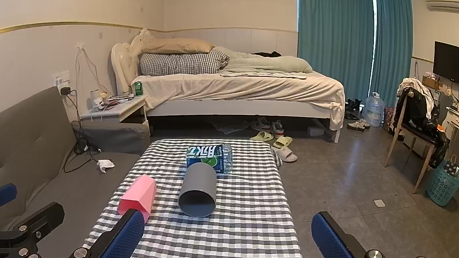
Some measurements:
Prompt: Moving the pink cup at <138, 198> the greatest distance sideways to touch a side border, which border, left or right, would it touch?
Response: Right

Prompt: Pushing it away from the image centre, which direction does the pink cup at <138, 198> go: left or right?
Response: Left

